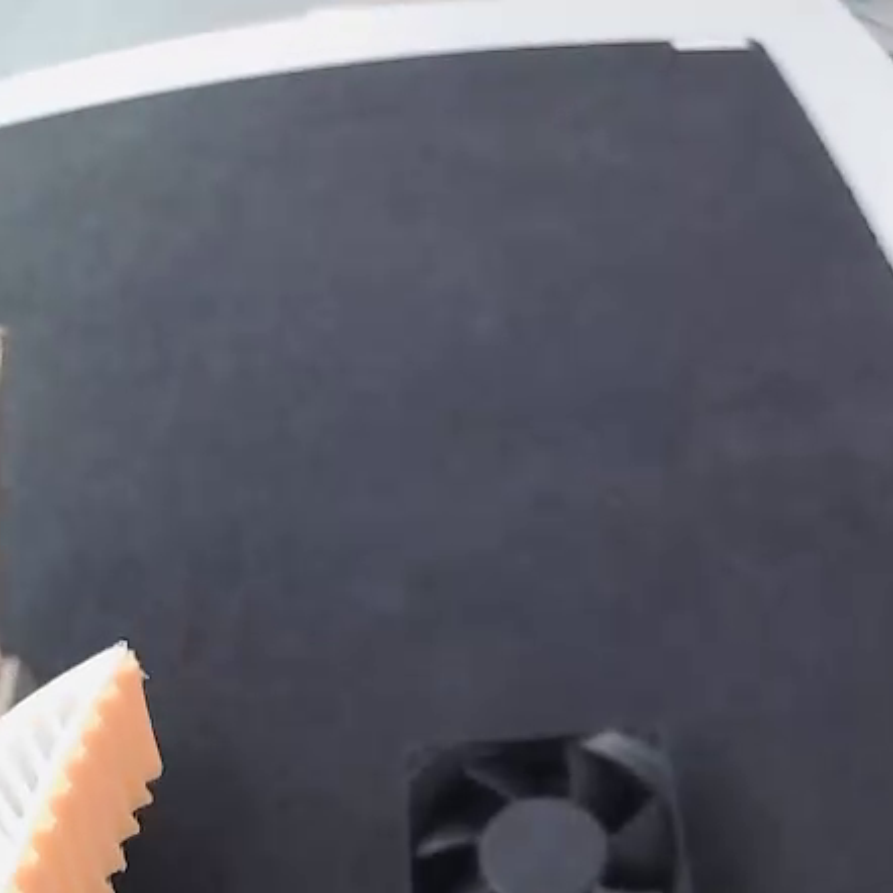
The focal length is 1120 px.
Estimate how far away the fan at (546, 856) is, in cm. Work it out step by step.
Real span ≈ 8.9 cm
Edges: (413, 869), (679, 844)
Span in pixels = √((679 - 413)² + (869 - 844)²) = 267 px
Depth = focal length · real span / span in pixels = 1120 · 8.9 / 267 = 37.3 cm
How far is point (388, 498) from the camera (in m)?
0.509
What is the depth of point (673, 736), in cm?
41.7
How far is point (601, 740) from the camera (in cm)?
38.5
